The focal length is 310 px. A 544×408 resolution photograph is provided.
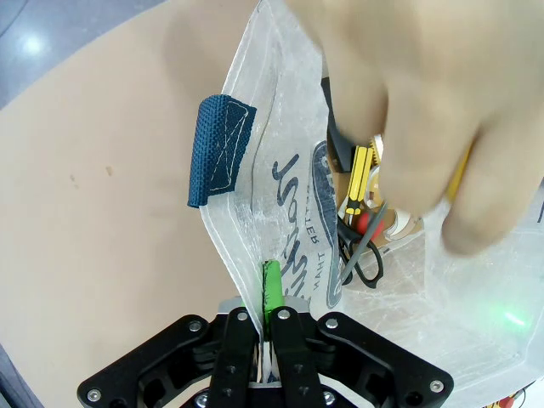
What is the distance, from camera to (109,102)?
13.60 inches

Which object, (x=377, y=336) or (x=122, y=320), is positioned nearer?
(x=377, y=336)

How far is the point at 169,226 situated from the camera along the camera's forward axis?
1.190ft

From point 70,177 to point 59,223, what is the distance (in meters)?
0.07

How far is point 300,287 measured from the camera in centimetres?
19.6

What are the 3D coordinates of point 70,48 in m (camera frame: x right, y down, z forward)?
(-0.290, -0.229, 0.333)

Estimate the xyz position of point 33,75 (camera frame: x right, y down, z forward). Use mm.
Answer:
(-356, -199, 330)

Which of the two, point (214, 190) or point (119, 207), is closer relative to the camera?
point (214, 190)

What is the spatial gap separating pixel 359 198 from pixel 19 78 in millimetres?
522

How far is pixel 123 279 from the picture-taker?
362 millimetres

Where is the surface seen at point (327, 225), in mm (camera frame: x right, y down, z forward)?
(41, 13, 224)

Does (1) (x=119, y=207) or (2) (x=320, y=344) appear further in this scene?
(1) (x=119, y=207)

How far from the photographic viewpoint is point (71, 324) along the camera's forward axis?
14.11 inches

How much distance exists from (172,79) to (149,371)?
0.35 m

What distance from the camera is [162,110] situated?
1.158 feet

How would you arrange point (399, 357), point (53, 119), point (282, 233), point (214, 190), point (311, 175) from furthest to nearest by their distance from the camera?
point (53, 119) > point (311, 175) > point (282, 233) > point (214, 190) > point (399, 357)

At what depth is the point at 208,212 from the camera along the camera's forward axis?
11.2 cm

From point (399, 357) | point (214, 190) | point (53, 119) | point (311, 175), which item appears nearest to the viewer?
point (399, 357)

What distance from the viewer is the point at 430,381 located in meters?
0.07

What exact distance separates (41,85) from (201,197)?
422mm

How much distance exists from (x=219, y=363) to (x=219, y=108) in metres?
0.08

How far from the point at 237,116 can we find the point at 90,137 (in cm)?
32.9

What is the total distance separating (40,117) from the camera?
33.6 centimetres
